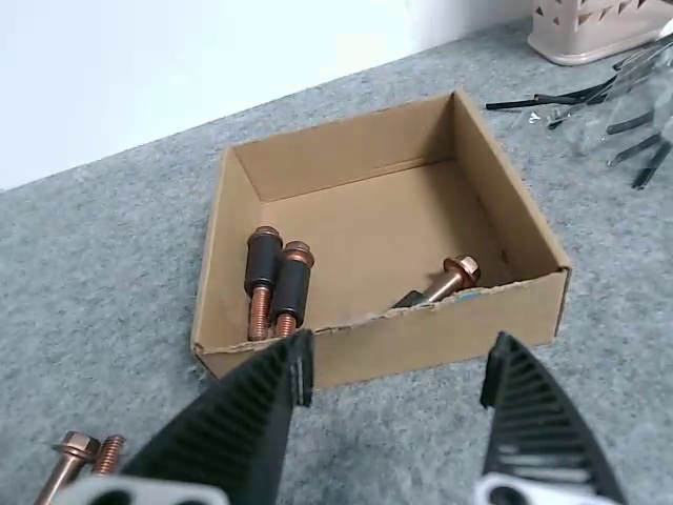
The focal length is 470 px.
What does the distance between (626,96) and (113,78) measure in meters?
0.39

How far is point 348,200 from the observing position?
31.2cm

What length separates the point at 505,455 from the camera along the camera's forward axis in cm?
8.6

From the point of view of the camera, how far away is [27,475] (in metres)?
0.22

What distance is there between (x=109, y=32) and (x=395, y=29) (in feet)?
0.79

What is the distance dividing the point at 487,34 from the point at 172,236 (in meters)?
0.34

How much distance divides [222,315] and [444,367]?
10.4 cm

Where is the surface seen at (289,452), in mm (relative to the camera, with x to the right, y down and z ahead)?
(-25, 85, 201)

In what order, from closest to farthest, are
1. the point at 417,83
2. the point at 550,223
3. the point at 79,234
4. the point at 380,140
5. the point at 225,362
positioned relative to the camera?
the point at 225,362
the point at 550,223
the point at 380,140
the point at 79,234
the point at 417,83

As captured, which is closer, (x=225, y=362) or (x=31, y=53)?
(x=225, y=362)

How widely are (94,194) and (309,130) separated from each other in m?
0.21

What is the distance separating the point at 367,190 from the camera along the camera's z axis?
1.035ft

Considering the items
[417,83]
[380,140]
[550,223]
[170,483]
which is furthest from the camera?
[417,83]

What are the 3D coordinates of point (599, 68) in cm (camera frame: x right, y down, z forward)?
(19.7, -14.4, 37.2)

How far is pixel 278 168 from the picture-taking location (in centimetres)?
30.9

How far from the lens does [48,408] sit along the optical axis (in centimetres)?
24.3

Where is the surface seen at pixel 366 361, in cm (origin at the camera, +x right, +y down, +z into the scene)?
(0.8, 4.7, 20.6)

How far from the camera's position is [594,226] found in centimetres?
25.7

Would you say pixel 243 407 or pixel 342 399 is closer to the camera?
pixel 243 407

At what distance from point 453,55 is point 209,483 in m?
0.44

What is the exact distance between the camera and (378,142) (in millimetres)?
304

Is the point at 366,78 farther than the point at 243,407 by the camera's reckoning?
Yes

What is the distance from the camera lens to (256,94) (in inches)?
17.15
